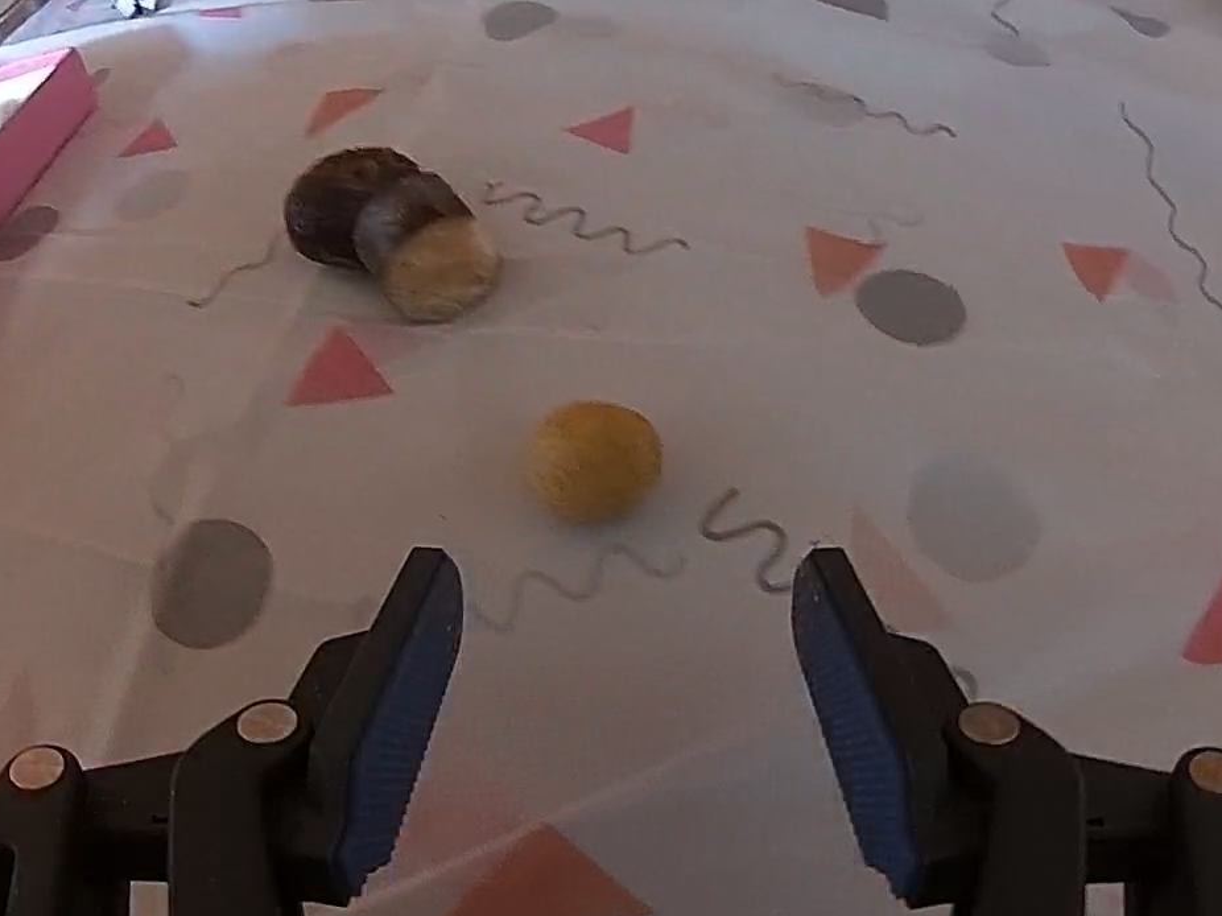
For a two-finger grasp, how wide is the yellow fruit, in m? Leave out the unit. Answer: 0.026
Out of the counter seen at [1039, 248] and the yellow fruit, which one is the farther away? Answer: counter
